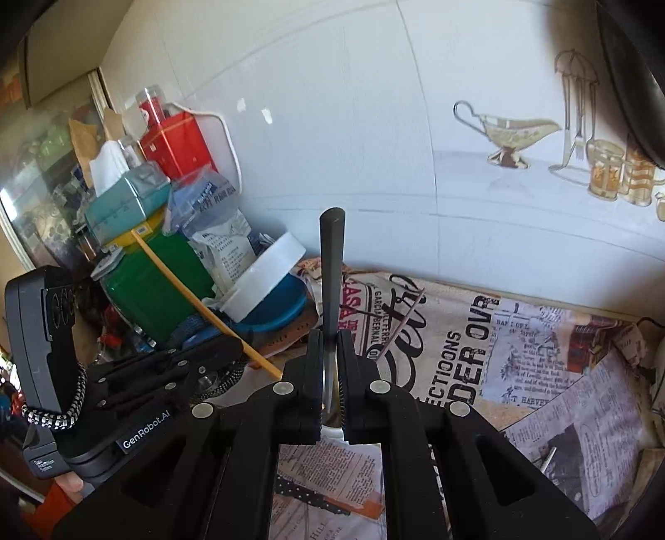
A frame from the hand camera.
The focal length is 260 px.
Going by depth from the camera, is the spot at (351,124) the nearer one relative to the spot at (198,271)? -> Yep
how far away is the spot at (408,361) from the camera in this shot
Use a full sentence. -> In camera coordinates, the spot at (408,361) has a depth of 36.4 cm.
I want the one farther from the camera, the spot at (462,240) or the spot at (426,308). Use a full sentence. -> Of the spot at (462,240) and the spot at (426,308), the more remote from the camera is the spot at (426,308).
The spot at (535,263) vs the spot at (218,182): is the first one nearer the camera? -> Yep
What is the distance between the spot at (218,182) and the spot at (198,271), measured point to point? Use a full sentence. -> The estimated distance from the spot at (198,271) to the spot at (218,182) is 17.1 cm.
